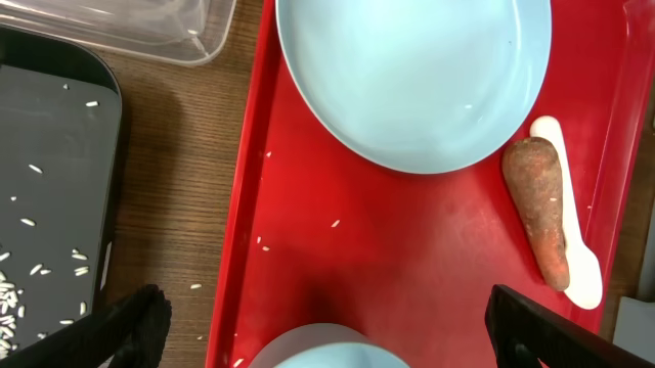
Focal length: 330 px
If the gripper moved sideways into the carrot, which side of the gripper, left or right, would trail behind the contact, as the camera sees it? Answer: Left.
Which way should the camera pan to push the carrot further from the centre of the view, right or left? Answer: Left.
